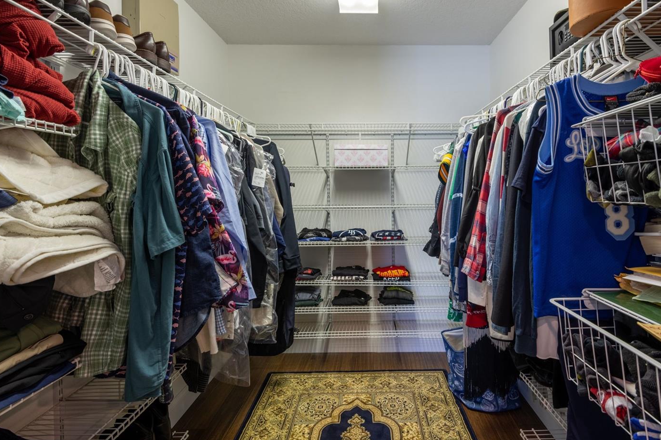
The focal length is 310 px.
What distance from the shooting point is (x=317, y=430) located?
5.60 ft

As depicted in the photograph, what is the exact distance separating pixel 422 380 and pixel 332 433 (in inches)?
30.8

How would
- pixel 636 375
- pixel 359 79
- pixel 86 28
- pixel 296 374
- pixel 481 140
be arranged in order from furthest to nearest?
1. pixel 359 79
2. pixel 296 374
3. pixel 481 140
4. pixel 86 28
5. pixel 636 375

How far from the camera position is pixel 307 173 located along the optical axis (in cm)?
277

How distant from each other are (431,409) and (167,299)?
1.66 meters

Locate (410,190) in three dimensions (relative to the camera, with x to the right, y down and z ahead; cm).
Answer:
(71, -26, 271)

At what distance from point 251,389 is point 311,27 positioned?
106 inches

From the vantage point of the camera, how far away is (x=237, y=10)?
2.24 meters

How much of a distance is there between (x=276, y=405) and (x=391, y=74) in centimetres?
267

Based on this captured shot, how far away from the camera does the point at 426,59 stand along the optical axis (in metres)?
2.67

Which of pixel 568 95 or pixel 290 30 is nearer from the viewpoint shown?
pixel 568 95

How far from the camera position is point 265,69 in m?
2.74

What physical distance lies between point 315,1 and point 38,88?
6.17 feet

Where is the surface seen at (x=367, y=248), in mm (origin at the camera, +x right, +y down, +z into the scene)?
(329, 248, 2718)

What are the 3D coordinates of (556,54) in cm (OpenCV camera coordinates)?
(107, -78, 142)

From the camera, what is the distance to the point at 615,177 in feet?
2.68

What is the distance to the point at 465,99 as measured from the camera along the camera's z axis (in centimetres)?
267

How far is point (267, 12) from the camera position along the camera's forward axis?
88.7 inches

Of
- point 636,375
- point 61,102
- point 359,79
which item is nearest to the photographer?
point 636,375

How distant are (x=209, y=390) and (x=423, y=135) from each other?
2.57 meters

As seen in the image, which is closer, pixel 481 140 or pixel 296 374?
pixel 481 140

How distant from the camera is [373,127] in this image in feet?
8.80

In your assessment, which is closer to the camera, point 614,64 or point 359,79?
point 614,64
